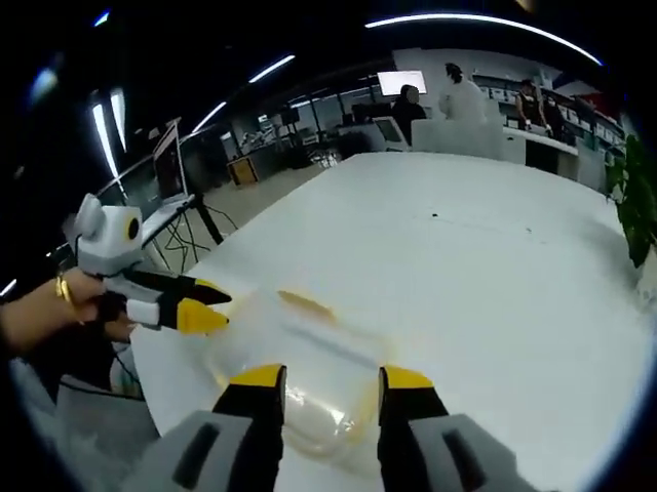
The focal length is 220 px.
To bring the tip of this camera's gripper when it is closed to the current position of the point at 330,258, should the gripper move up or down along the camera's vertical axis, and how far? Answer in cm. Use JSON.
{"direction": "up", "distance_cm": 6.0}

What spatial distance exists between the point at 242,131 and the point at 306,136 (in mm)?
1607

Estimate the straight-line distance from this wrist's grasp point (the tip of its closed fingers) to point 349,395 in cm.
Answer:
9.7

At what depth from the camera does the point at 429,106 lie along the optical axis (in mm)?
2482

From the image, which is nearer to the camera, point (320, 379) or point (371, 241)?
point (320, 379)

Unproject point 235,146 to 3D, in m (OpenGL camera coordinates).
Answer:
(-2.269, 2.798, -4.319)

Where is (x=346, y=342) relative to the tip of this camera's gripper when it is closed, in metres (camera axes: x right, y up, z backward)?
(0.008, -0.038, -0.107)

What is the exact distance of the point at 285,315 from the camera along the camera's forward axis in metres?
0.290

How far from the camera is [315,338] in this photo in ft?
0.818

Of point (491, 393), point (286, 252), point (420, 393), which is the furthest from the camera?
point (286, 252)

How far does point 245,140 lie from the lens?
13.674 feet

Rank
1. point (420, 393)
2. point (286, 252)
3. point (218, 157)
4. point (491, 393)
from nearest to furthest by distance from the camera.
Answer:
point (420, 393) < point (491, 393) < point (286, 252) < point (218, 157)

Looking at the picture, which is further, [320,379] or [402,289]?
[402,289]

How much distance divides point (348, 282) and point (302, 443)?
222 millimetres

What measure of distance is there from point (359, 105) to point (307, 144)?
55.13 inches

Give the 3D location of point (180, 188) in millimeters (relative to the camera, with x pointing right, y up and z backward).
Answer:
(-432, 214, -489)

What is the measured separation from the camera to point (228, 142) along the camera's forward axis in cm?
425.3

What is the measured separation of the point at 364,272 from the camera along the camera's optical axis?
32.0cm

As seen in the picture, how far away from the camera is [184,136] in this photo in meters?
3.638

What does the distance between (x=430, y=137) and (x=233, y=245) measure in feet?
2.911

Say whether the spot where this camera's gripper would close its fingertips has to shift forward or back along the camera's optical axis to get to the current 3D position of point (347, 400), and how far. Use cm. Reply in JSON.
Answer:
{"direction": "forward", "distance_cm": 5.3}

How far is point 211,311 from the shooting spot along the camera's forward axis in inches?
6.64

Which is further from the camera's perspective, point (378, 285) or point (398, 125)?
point (398, 125)

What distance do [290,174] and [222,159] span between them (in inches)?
91.97

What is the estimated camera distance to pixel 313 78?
3265mm

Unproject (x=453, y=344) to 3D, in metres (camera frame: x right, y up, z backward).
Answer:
(0.134, -0.090, -0.194)

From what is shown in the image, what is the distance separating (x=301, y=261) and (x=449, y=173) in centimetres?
54.2
